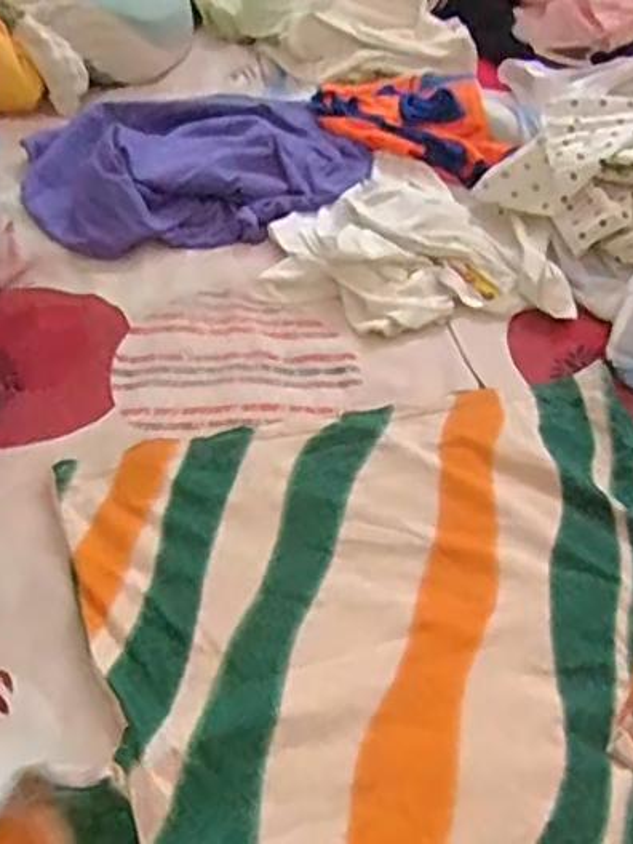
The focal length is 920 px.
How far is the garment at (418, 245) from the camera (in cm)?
97.4
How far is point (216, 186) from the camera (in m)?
1.00
